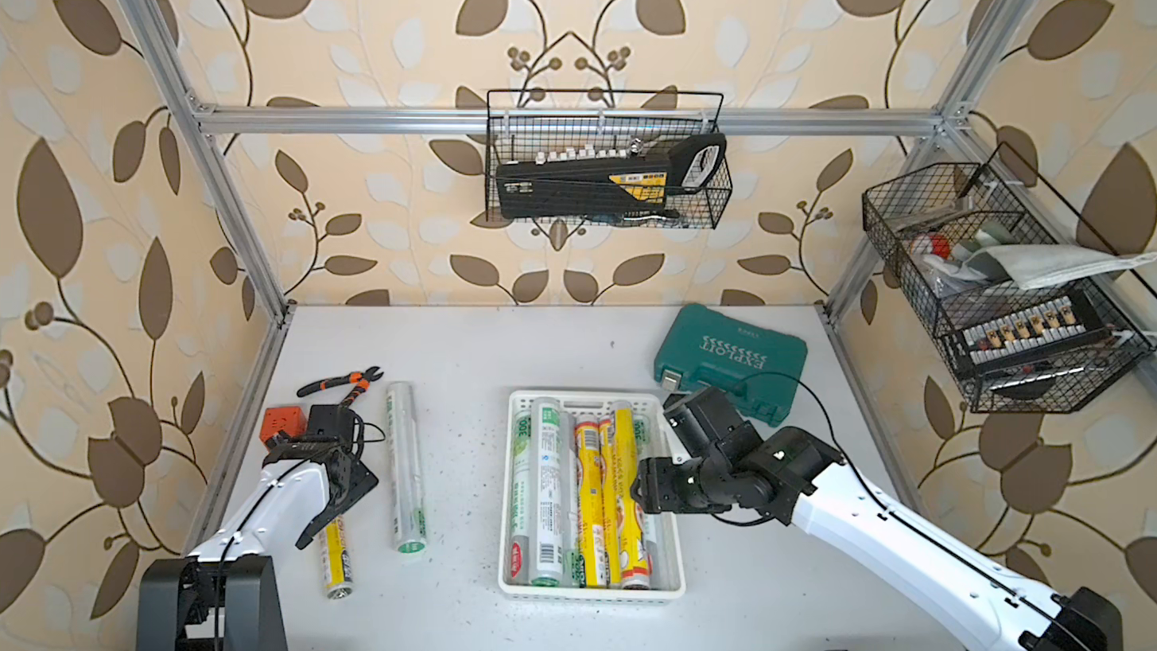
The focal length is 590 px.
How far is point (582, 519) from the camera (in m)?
0.899
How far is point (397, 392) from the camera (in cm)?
105.0
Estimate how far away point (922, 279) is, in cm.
73.8
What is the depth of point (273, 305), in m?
1.237
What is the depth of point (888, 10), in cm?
82.3
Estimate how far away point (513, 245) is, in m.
1.142
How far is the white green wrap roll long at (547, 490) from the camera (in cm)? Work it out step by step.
Endpoints: (547, 395), (547, 586)
True span ≈ 30.3 cm
Span in the image = 586 - 395 = 191 px
Depth = focal length * true span / span in the image = 590 * 30.3 / 191 = 93.6 cm
